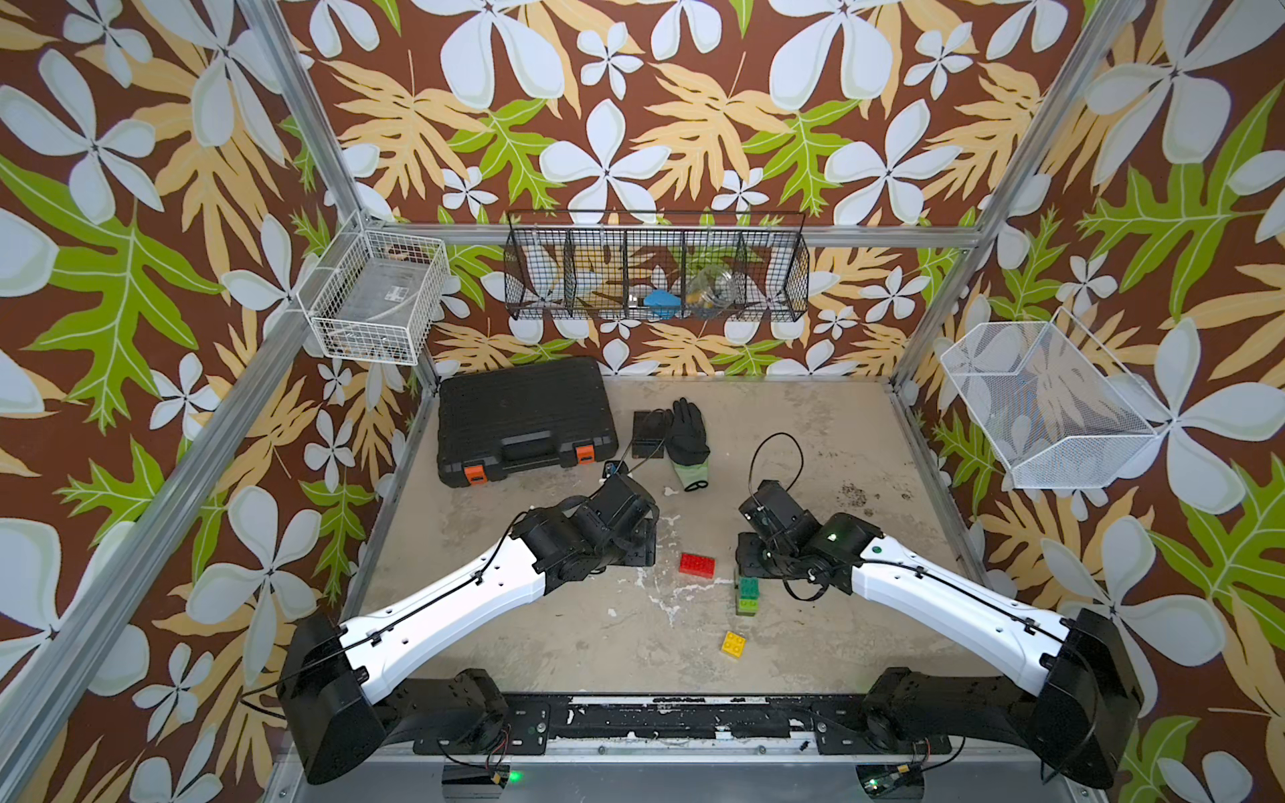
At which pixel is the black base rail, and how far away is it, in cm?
(822, 730), 75.2 cm
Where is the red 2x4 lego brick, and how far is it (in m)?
(706, 567), 0.897 m
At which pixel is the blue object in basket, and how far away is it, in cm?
(666, 305), 95.4 cm
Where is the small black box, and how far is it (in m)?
(649, 434), 1.061 m
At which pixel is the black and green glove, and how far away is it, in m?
(687, 448), 1.079 m
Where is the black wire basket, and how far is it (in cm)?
(581, 264), 98.7 cm
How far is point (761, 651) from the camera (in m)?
0.83
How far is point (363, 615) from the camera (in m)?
0.44
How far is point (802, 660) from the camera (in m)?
0.82
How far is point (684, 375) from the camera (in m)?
1.27
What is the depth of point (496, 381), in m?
1.21
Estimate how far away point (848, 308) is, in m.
1.10
